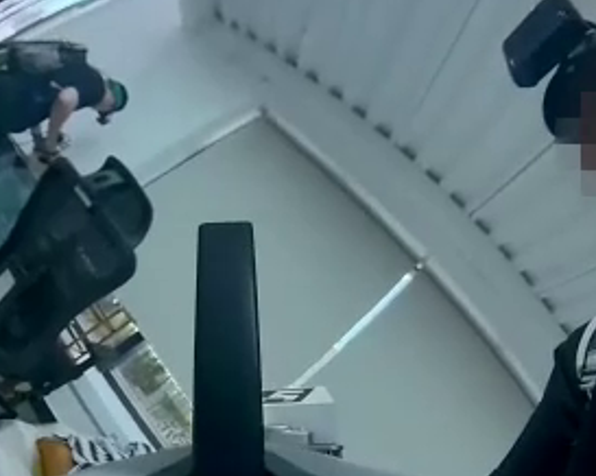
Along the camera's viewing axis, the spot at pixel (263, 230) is 227.0 cm out.
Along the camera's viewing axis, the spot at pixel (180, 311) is 191.6 cm out.
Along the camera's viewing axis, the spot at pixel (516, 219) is 203.8 cm out.
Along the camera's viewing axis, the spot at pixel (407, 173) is 239.7 cm out.
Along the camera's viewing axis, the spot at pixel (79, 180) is 83.7 cm out.
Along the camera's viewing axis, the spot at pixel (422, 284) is 233.3 cm out.
